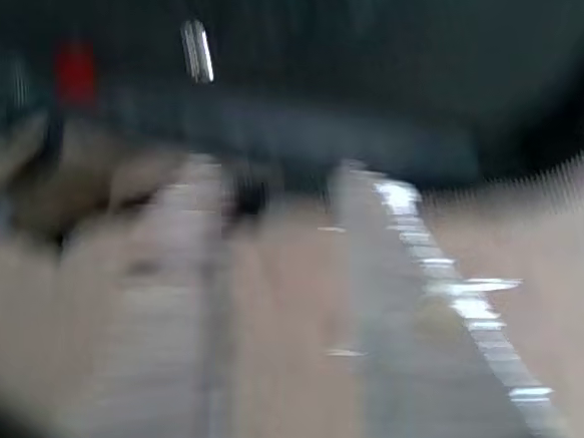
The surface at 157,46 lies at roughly 8 inches from the camera.
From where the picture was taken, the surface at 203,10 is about 8 inches away.
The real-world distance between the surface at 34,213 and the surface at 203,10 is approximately 10 inches.
